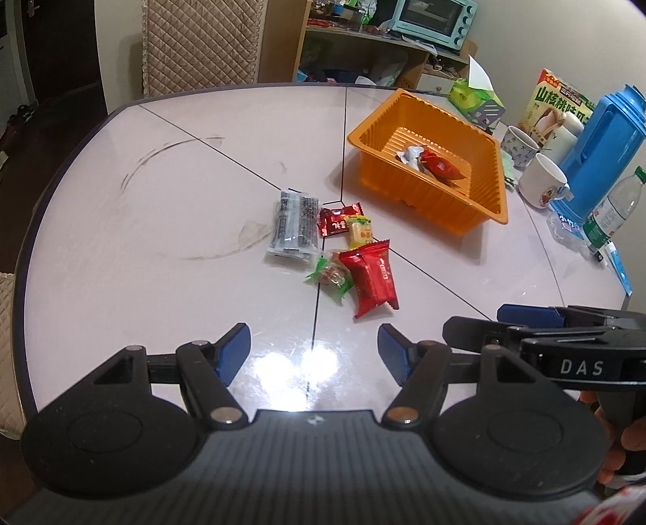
The surface at column 554, row 130 lies at roughly 50.1 cm from the camera.
From the lens, the surface at column 485, row 80 is about 58.6 cm away.
In the depth comparison of the surface at column 297, row 81 and the surface at column 377, row 202, the closer one is the surface at column 377, row 202.
From where the picture was taken, the surface at column 433, row 42 is about 105.0 cm away.
The depth of the surface at column 271, row 74 exceeds that of the surface at column 414, row 144 by 60.1 cm.
The distance of the surface at column 433, row 42 from the surface at column 377, row 202 is about 122.7 cm.
